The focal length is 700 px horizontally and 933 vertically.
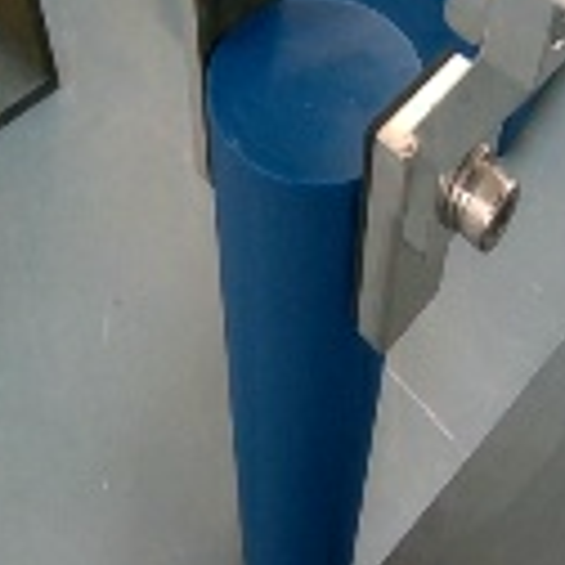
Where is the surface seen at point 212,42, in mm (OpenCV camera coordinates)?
(-13, -34, 135)

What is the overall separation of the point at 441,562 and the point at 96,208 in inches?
7.81

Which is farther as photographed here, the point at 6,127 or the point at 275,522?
the point at 6,127

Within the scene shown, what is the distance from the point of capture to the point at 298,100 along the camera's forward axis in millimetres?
128

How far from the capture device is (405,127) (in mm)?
108

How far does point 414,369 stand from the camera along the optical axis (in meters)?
0.280

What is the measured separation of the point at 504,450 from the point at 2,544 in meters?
0.178

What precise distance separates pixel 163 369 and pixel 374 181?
183 mm

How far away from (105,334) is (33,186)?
0.079 metres

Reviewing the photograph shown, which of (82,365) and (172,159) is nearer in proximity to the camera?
(82,365)

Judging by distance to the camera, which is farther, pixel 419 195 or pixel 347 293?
pixel 347 293

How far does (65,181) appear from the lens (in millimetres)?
334

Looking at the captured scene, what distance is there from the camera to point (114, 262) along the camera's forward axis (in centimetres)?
30.9

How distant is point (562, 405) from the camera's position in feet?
0.777

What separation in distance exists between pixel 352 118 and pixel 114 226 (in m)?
0.213

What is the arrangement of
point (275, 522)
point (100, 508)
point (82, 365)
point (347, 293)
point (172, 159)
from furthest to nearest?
point (172, 159)
point (82, 365)
point (100, 508)
point (275, 522)
point (347, 293)

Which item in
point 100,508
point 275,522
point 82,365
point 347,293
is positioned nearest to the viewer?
point 347,293

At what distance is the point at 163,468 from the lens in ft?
0.850

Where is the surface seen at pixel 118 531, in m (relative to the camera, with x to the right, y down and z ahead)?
(-0.059, 0.067, 0.246)

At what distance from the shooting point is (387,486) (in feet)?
0.836

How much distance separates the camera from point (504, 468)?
229 millimetres

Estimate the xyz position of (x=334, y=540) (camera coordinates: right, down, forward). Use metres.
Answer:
(0.015, 0.057, 0.203)

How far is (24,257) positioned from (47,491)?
3.57 inches
